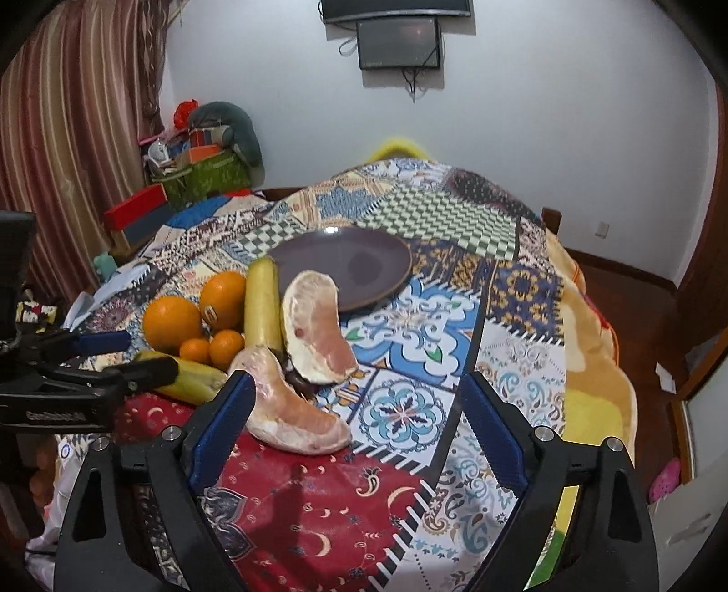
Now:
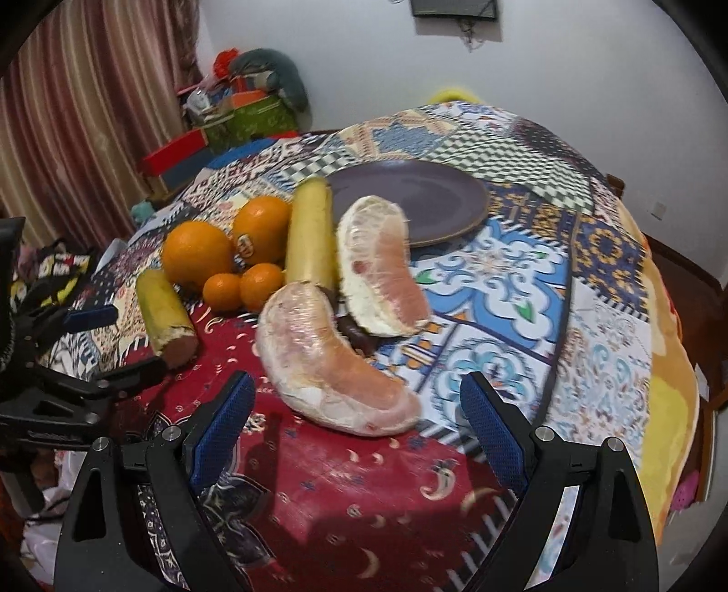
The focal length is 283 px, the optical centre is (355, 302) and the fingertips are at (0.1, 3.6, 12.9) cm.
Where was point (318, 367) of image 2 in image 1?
[274, 407]
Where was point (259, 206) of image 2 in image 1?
[220, 280]
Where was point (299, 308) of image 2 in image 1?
[257, 366]
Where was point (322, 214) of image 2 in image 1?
[271, 289]
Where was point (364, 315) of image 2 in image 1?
[305, 369]
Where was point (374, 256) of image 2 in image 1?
[311, 322]
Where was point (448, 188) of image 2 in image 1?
[376, 254]
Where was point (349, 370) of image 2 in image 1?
[296, 409]
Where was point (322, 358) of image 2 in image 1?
[276, 401]
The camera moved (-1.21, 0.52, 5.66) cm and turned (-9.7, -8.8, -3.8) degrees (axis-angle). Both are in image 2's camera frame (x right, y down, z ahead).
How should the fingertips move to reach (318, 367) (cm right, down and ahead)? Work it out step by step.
Match in image 1: (274, 407)
Lens distortion: too large to triangulate
Depth by eye: about 13.4 cm
Right of the camera = (x - centre x) * depth / focal length = (318 - 355) * 13.4 / 283 = -1.8 cm
Down from the camera = (y - centre y) * depth / focal length = (367 - 302) * 13.4 / 283 = 3.1 cm
From the fingertips = (right, down, depth) - fingertips = (-1.8, 3.1, 13.4) - (0.1, 3.6, 12.9) = (-1.9, -0.5, 0.5) cm
Between the fingers? maybe
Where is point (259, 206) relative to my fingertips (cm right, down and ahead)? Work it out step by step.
Match in image 1: (220, 280)
Lens distortion: too large to triangulate
Depth by eye: about 20.8 cm
Right of the camera: about -7.7 cm
Down from the camera: about -7.7 cm
From the fingertips = (right, down, depth) - fingertips = (-7.7, -7.7, 20.8) - (0.1, 3.6, 12.9) = (-7.8, -11.3, 7.9) cm
Between the fingers? no
